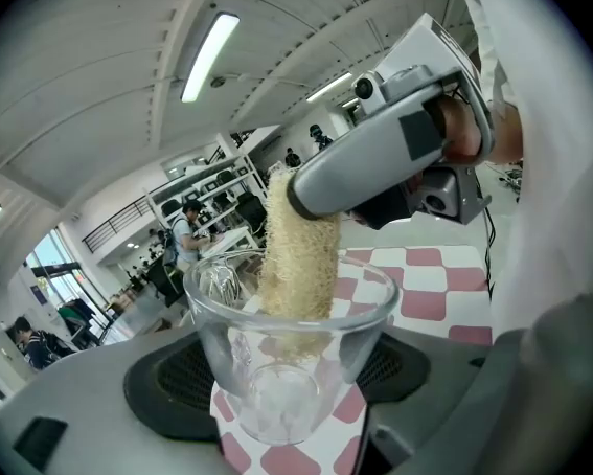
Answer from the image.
Nearer to camera: point x=186, y=132, or point x=271, y=131?
Point x=186, y=132.
Please report the distance between the lens and point x=188, y=259.
1.71 metres.
What's the z-distance of point x=150, y=144 from the camera?
1.91 metres.
